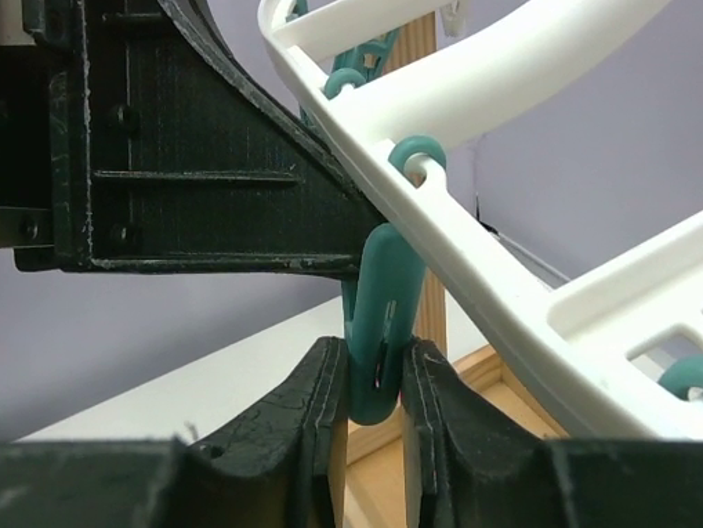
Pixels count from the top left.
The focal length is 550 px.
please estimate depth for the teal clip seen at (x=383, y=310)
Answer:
12.1 cm
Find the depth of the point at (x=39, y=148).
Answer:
13.9 cm
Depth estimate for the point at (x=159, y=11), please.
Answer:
14.1 cm
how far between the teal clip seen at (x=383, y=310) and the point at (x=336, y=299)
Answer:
63.3 cm
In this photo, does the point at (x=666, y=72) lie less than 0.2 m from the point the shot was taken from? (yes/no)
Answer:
no
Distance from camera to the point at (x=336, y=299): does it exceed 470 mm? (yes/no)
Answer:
yes
